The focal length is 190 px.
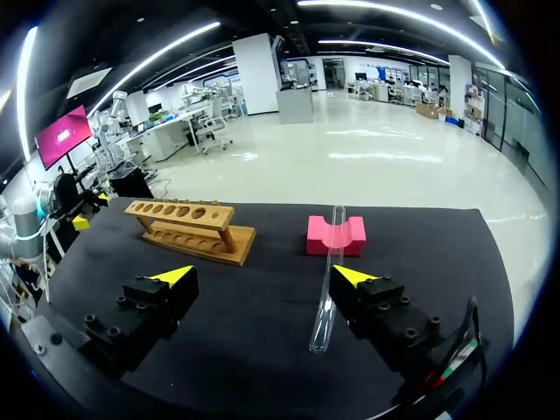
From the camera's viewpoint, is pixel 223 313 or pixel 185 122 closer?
pixel 223 313

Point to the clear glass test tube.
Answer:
(327, 289)

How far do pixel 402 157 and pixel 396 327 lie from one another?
8.971ft

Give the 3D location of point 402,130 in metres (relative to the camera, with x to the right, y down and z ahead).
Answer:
(2.606, -1.417, 2.682)

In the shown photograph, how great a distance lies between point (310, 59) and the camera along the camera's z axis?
4701mm

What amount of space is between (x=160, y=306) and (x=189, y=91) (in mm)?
5230

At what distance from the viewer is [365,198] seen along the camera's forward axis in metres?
1.526

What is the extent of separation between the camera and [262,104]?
4520 mm

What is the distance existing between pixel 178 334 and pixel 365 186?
185.3cm

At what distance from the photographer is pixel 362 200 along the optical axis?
1511mm

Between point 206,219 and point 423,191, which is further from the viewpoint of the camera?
point 423,191

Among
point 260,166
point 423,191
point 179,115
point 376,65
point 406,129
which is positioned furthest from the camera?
point 376,65

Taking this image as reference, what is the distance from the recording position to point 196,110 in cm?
313.3

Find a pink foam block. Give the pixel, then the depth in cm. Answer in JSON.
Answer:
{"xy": [335, 237], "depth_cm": 23.7}

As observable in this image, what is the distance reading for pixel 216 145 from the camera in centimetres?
315.3

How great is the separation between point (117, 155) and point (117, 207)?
3.253 metres

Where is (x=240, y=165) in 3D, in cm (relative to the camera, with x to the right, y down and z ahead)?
(-37.1, -49.7, 237.1)

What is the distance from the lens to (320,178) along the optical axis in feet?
6.142

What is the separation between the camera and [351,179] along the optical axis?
1770mm
